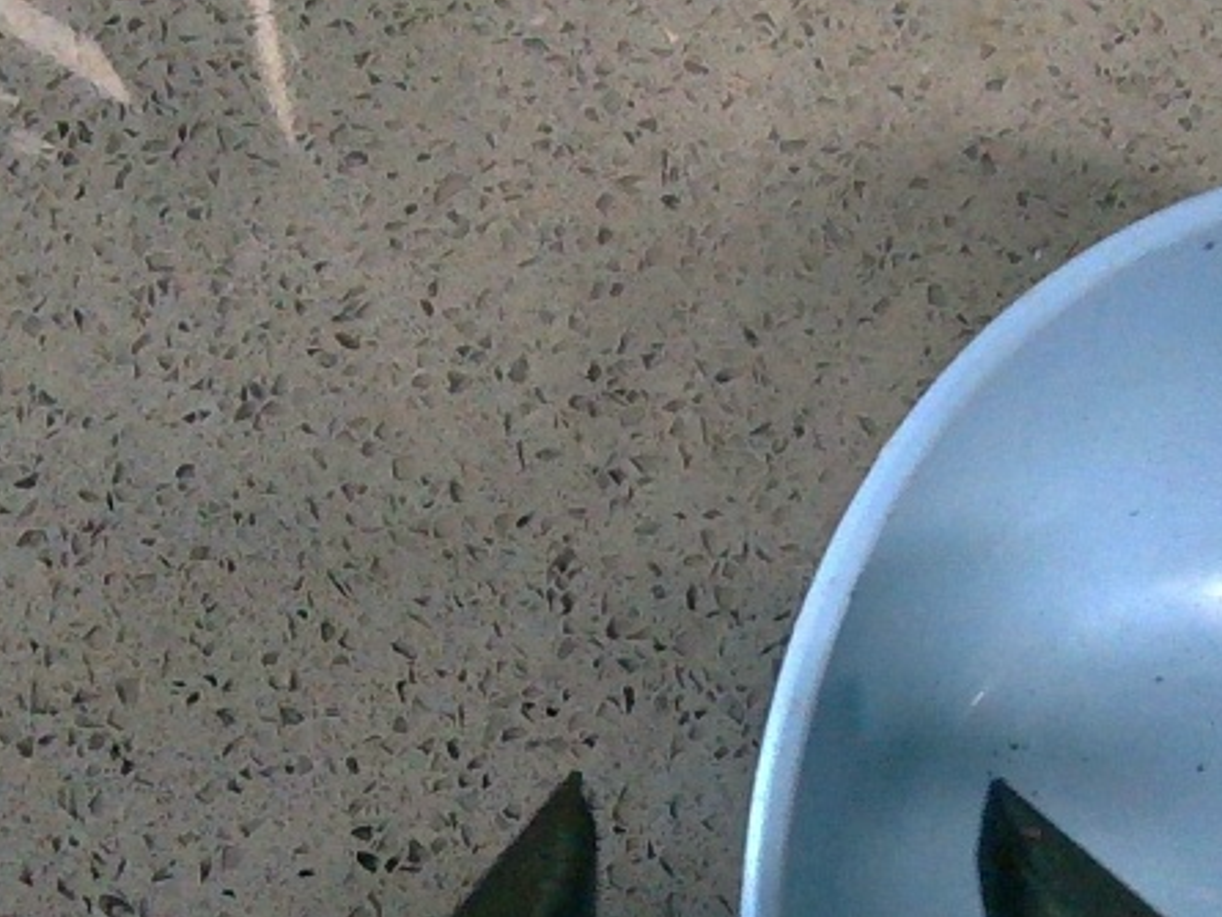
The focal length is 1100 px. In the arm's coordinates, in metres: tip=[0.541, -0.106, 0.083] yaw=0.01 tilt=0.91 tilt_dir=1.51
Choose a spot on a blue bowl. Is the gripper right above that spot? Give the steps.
Blue bowl: pixel (1195, 564)
Going straight down, the gripper lands at: (767, 818)
Offset right in the image ≈ 0.056 m
Offset up in the image ≈ 0.034 m
Image right, in the arm's axes = (cos(yaw), sin(yaw)) = (cos(0.01), sin(0.01)) = (1.000, 0.010)
Image up, in the arm's axes = (-sin(yaw), cos(yaw)) = (-0.010, 1.000)
Move = offset right × image right + offset up × image up = 0.056 × (1.000, 0.010) + 0.034 × (-0.010, 1.000) = (0.056, 0.035) m
Target = tip + move = (0.541, -0.106) + (0.056, 0.035) = (0.597, -0.071) m
Distance to move = √(0.056² + 0.035²) = 0.066 m
Lined up (within 0.02 m)? 0.066 ≥ 0.02, so no
